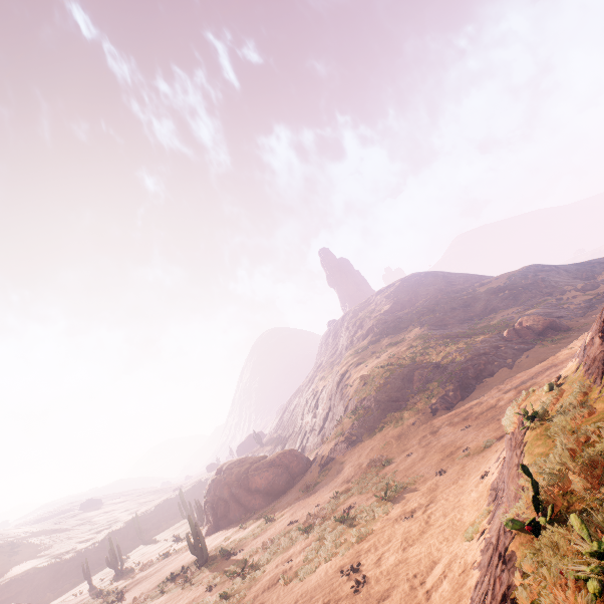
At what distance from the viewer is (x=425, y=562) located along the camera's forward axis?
8.82m

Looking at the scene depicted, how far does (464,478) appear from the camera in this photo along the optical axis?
12787 millimetres

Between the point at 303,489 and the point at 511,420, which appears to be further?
the point at 303,489

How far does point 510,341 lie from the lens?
3377 centimetres

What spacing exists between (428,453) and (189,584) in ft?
50.6

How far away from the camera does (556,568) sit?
279 cm

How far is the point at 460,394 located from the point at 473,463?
51.1ft

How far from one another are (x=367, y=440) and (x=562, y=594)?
89.9 feet

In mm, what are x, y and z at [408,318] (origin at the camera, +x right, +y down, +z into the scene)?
(20083, 3382, 60773)

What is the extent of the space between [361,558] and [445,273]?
7162 cm

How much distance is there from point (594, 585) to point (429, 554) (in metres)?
8.38

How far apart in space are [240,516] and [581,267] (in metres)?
66.6

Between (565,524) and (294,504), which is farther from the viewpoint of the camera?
(294,504)

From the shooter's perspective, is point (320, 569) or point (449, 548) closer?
point (449, 548)

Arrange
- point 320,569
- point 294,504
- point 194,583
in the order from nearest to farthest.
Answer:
point 320,569, point 194,583, point 294,504

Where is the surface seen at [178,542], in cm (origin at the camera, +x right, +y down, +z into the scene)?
(-1360, 2650, 3436)

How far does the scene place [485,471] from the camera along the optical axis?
11568 mm

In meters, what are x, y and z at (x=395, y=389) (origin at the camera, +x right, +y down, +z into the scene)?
(9.55, 9.10, 32.74)

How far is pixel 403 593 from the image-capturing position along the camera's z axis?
8.04m

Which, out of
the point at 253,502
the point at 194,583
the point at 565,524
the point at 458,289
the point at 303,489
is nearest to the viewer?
the point at 565,524

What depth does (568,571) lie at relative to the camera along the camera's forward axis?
2782mm

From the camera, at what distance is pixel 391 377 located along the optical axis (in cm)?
3488

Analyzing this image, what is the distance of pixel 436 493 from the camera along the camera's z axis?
12861 millimetres
